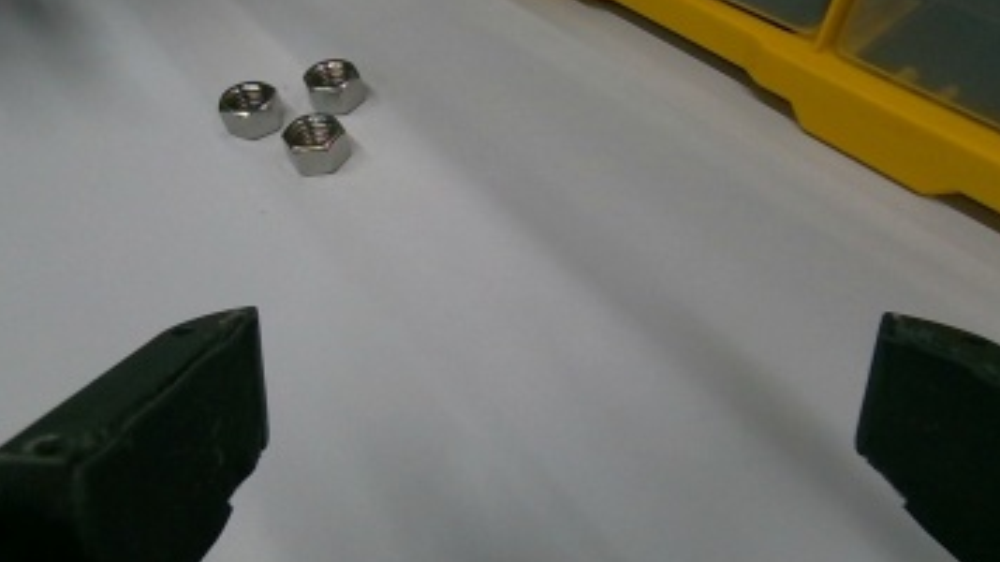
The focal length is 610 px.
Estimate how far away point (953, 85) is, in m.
0.20
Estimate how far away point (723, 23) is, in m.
0.24
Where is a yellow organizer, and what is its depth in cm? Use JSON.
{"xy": [919, 43], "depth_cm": 20.2}
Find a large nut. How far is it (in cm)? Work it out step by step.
Position in the image: (248, 102)
Edge pixels: (220, 110), (282, 110)
Apparent span = 282 - 220 = 62 px
Actual span ~ 2.2 cm
Distance from the camera = focal length * actual span / apparent span = 610 * 2.2 / 62 = 21.6 cm
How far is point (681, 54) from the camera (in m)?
0.27
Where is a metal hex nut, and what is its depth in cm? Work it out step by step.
Position in the image: (332, 77)
Edge pixels: (312, 97), (357, 75)
Apparent span = sqrt((357 - 312)**2 + (97 - 75)**2) = 50 px
Actual span ~ 2.0 cm
Distance from the camera = focal length * actual span / apparent span = 610 * 2.0 / 50 = 24.4 cm
